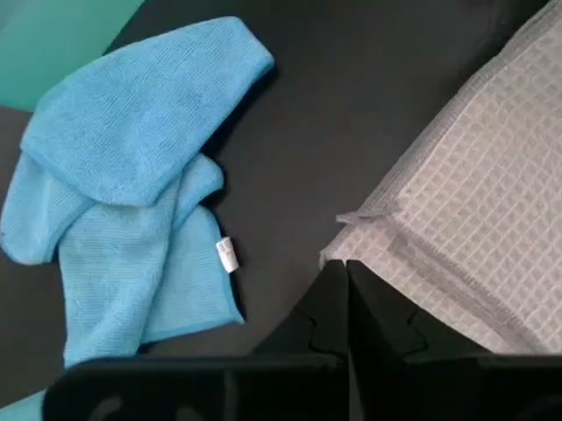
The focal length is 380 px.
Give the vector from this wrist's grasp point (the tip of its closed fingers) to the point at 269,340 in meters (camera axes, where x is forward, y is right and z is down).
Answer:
(-0.045, -0.021, 0.002)

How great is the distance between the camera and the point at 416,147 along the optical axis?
22.4 centimetres

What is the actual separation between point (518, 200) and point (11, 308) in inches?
14.18

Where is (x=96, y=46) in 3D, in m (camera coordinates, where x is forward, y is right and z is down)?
(0.286, -0.133, -0.119)

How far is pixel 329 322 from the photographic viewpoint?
6.8 cm

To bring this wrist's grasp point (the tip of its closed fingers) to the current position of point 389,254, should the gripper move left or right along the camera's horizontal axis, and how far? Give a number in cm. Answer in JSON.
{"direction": "right", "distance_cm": 4.4}

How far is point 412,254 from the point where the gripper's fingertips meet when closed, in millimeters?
115

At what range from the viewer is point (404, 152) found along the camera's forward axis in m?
0.233

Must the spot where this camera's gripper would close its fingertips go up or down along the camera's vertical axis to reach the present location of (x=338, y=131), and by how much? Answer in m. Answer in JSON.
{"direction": "up", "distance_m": 0.072}

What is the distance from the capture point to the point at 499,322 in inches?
7.62

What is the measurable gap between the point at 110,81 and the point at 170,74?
4.1cm

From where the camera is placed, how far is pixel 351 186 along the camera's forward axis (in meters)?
0.240

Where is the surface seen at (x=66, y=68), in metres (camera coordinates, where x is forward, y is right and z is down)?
(0.280, -0.151, -0.101)

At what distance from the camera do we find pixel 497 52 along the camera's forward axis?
0.733 feet

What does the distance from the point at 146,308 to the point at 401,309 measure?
0.220m

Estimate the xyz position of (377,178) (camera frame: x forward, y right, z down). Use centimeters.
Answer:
(23.6, 6.1, -2.0)

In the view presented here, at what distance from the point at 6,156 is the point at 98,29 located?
0.424 feet

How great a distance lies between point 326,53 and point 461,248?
153 millimetres

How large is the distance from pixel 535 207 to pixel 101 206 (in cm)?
26.5

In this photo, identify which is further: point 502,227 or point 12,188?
point 12,188

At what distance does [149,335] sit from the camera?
0.265 m

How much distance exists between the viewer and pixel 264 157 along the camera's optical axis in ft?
0.846

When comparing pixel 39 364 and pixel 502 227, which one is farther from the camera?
pixel 39 364

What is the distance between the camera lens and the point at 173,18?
286 mm
